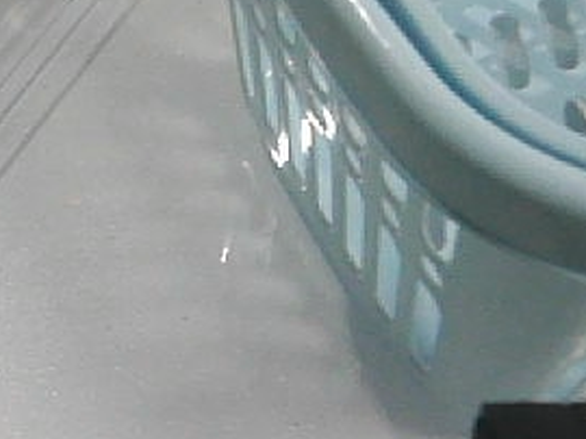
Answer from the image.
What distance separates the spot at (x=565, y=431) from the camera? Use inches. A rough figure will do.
4
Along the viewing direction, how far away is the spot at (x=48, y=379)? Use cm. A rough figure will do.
35
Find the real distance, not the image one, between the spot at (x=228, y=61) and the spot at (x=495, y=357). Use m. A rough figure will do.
0.19
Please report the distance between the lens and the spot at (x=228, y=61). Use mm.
426
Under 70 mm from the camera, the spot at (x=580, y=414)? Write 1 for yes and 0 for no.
0
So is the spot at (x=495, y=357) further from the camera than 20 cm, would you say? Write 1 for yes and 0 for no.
1
